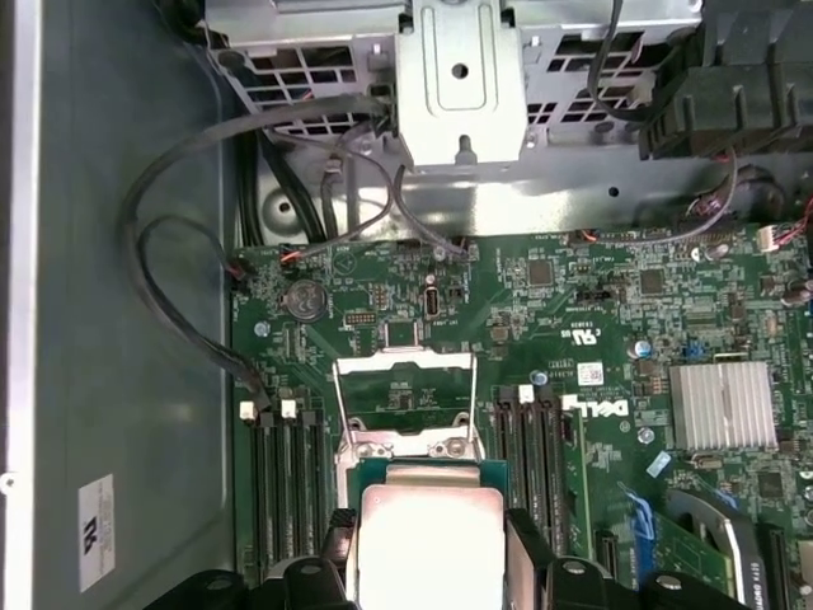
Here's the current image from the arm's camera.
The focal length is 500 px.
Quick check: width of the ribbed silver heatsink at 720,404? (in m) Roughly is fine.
0.05 m.
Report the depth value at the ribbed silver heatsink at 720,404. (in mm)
245 mm.
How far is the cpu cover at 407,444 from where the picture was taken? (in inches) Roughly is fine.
10 in.
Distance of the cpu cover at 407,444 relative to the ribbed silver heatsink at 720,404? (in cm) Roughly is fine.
16 cm.
